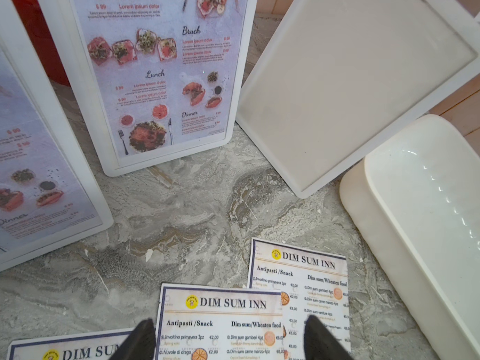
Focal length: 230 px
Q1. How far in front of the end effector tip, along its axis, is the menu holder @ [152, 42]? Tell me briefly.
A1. 6.3 inches or so.

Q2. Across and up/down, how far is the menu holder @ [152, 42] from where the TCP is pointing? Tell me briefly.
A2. Go 2.5 inches to the left and 4.1 inches up.

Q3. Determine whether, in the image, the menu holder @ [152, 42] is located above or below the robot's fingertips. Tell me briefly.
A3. The menu holder @ [152, 42] appears above the robot's fingertips in the image.

